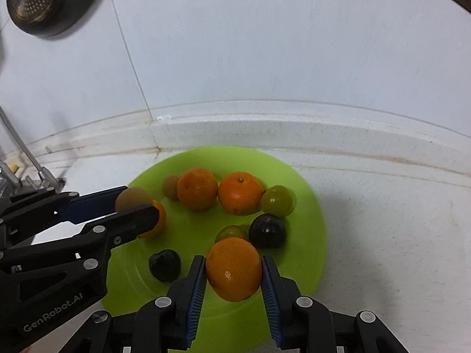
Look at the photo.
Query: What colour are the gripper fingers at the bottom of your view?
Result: Black
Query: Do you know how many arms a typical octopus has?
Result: Eight
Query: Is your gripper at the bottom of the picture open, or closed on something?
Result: Closed on an orange fruit
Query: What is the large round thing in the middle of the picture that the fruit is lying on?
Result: It is a plate.
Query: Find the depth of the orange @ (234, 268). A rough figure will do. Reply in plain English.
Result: The range from the camera to the orange @ (234, 268) is 10 centimeters.
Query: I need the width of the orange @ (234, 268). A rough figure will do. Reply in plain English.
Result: The orange @ (234, 268) is roughly 3 centimeters across.
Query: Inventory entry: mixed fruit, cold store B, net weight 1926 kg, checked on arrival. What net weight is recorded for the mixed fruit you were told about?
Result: 1926 kg
